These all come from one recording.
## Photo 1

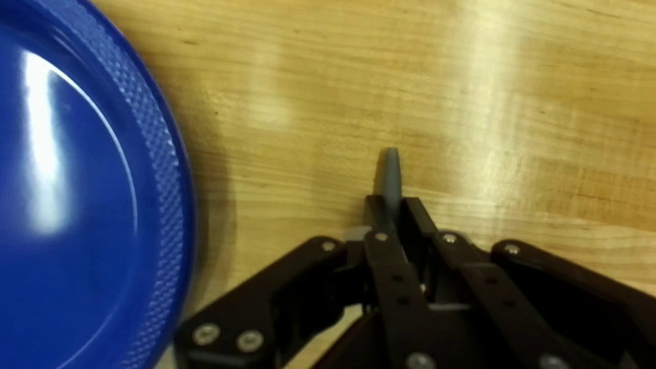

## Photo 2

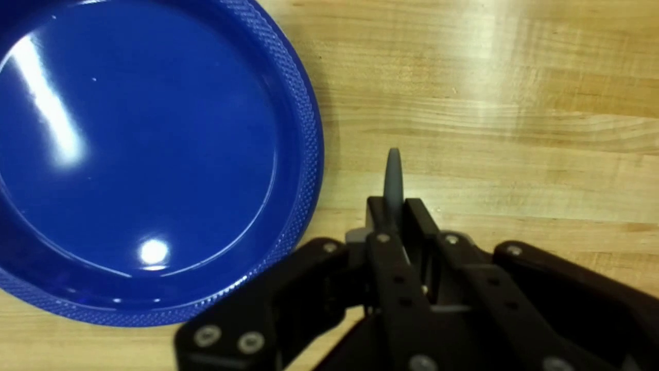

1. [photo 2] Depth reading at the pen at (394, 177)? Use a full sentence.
The depth of the pen at (394, 177) is 169 millimetres.
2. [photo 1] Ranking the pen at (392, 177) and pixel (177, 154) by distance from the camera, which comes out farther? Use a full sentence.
For the pen at (392, 177) versus pixel (177, 154), the deeper object is the pen at (392, 177).
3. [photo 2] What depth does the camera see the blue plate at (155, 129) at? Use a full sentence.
The blue plate at (155, 129) is at a depth of 231 millimetres.
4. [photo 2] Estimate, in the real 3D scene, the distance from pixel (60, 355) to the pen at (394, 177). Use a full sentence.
The distance from pixel (60, 355) to the pen at (394, 177) is 271 millimetres.
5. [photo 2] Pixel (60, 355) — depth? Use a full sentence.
Pixel (60, 355) has a depth from the camera of 268 millimetres.
